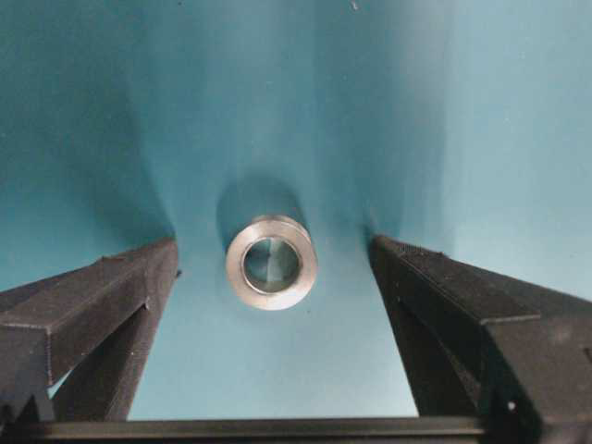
In camera coordinates, point (365, 227) has a depth of 162 millimetres.
In camera coordinates, point (525, 135) has a depth of 159 millimetres.
The camera is separated from point (240, 203) by 160 millimetres.
The camera sees point (252, 163) at a depth of 159 millimetres.
In this image, the depth of point (416, 361) is roughly 135 millimetres.
The estimated depth of point (514, 207) from the camera is 162 millimetres.
Point (525, 135) lies at a distance from point (514, 207) of about 20 millimetres.
